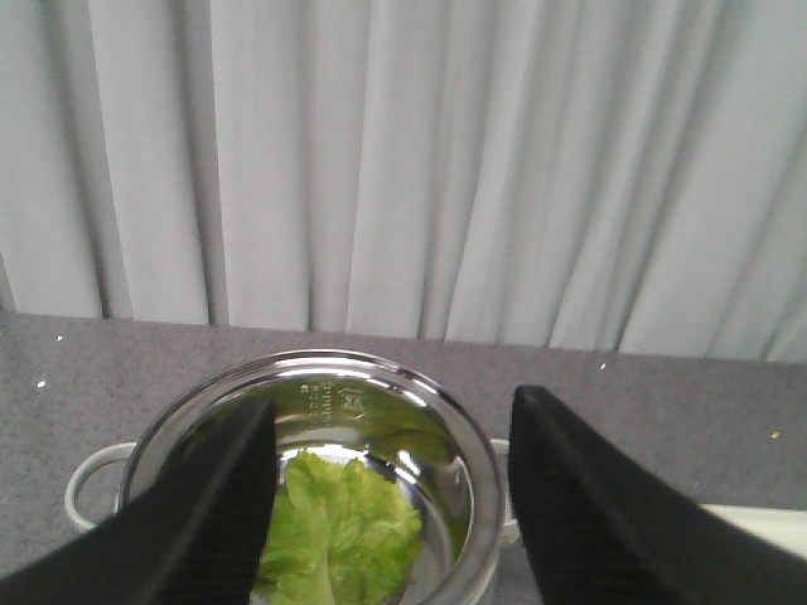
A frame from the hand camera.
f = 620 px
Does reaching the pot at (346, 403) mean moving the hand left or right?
Left, no doubt.
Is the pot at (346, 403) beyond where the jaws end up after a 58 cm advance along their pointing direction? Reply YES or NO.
NO
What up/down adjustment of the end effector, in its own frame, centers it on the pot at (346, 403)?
Shift 20.9 cm down.
